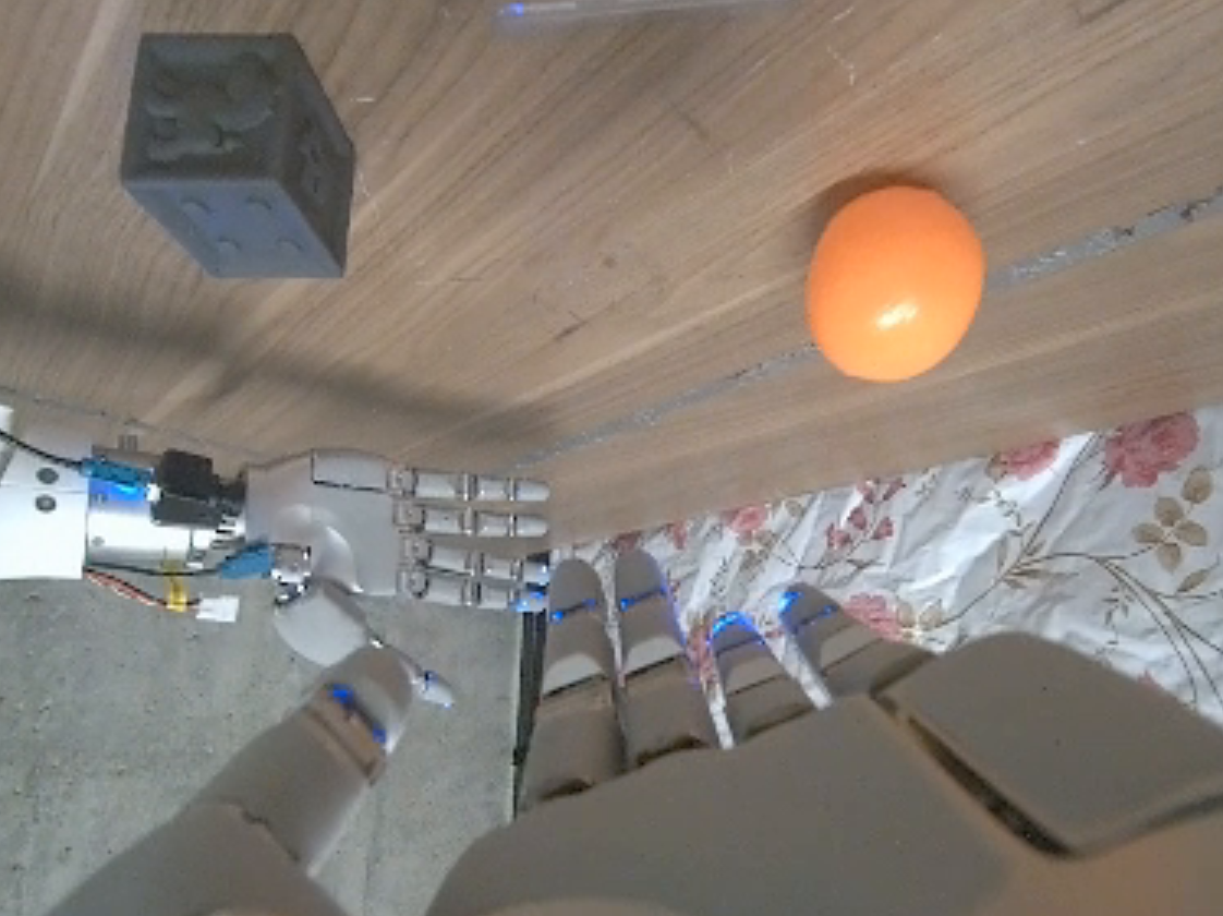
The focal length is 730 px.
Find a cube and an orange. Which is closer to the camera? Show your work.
Cube: at (243, 155), depth ≈ 24.7 cm
Orange: at (894, 282), depth ≈ 29.8 cm
Compare the depths: 24.7 < 29.8
Answer: cube
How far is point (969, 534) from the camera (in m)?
0.65
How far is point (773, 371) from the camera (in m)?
0.49
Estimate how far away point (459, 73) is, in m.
0.27
